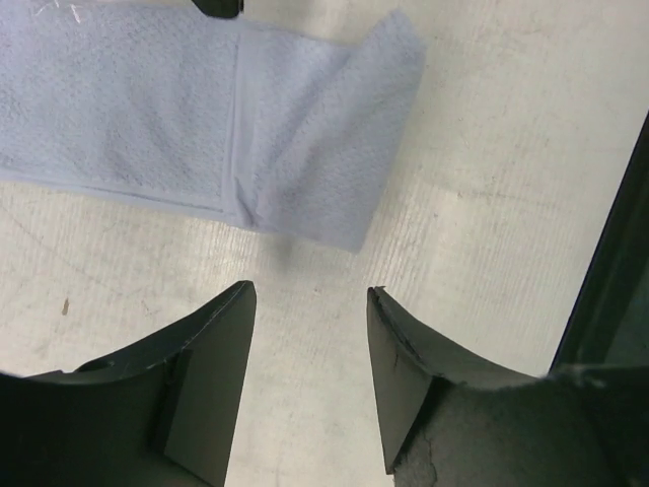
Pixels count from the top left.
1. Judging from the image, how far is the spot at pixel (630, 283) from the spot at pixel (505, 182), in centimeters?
12.2cm
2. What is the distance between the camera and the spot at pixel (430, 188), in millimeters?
265mm
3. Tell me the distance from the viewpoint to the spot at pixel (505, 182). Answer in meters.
0.266m
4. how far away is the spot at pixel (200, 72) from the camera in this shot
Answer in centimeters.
24.4cm
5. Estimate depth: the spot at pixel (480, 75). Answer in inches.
10.0in
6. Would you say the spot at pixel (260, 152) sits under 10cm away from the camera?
Nope
